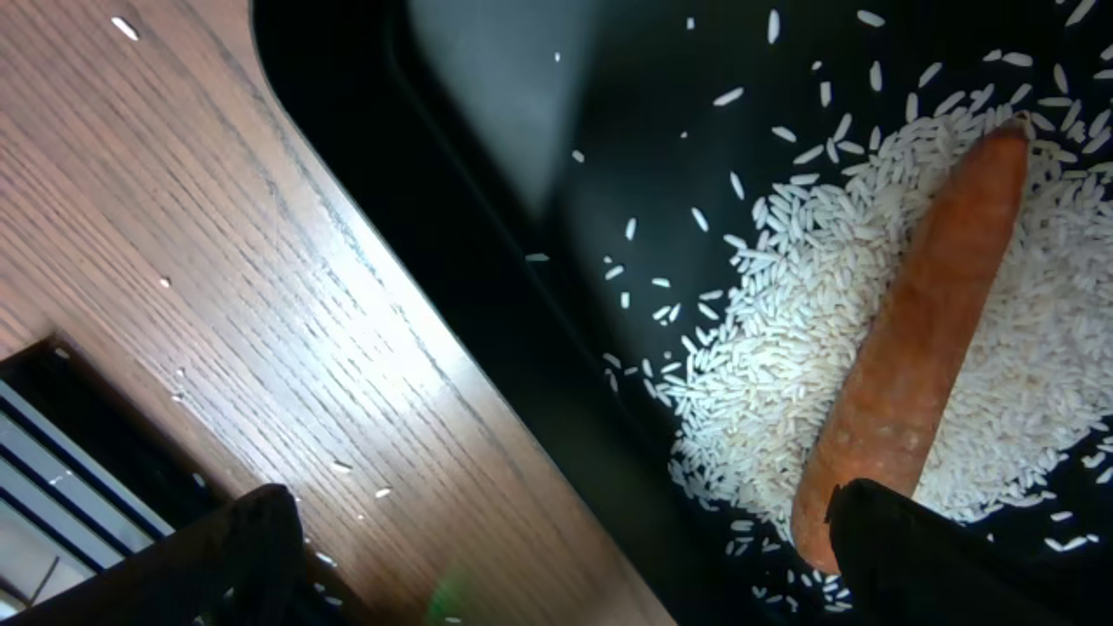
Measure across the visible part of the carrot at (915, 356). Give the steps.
True span ≈ 12.8 cm
Edge pixels: (817, 568), (1022, 128)
Apparent span = sqrt((1022 - 817)^2 + (568 - 128)^2) = 485 px
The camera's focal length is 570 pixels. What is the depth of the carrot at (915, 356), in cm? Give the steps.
Distance = focal length * true span / apparent span = 570 * 12.8 / 485 = 15.0 cm
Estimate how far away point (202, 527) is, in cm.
7.4
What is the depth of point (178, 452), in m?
0.213
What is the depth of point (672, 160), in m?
0.144
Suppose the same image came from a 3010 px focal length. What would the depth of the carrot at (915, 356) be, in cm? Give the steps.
Distance = focal length * true span / apparent span = 3010 * 12.8 / 485 = 79.4 cm
